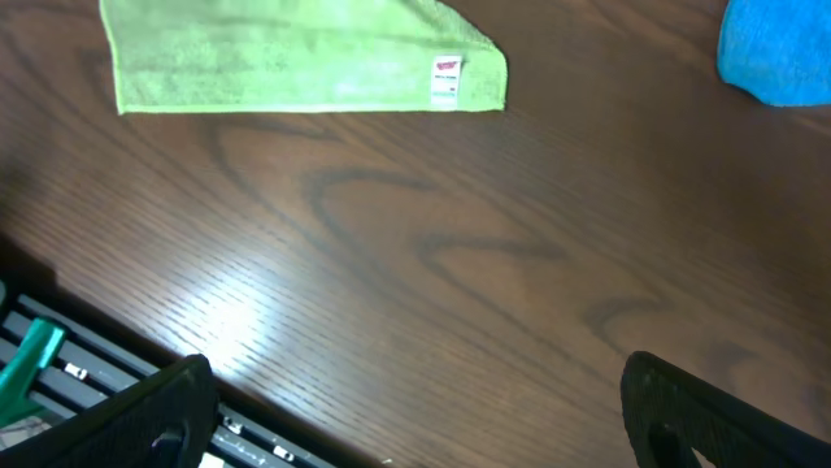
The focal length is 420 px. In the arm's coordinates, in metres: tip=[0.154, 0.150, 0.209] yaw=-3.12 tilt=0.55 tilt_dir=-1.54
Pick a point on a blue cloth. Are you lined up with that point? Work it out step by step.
Blue cloth: pixel (774, 43)
Going straight down, the gripper lands at: (413, 314)
Offset right in the picture ≈ 0.279 m
Offset up in the picture ≈ 0.209 m
Picture right, in the arm's axes = (cos(yaw), sin(yaw)) = (cos(-3.12), sin(-3.12)) = (-1.000, -0.022)
Picture up, in the arm's axes = (-sin(yaw), cos(yaw)) = (0.022, -1.000)
Move = offset right × picture right + offset up × picture up = 0.279 × (-1.000, -0.022) + 0.209 × (0.022, -1.000) = (-0.274, -0.215) m
Goal = tip + move = (0.154, 0.150) + (-0.274, -0.215) = (-0.120, -0.065) m
Length of the move = √((-0.274)² + (-0.215)²) = 0.348 m
Lined up (within 0.02 m)? 0.348 ≥ 0.02, so no
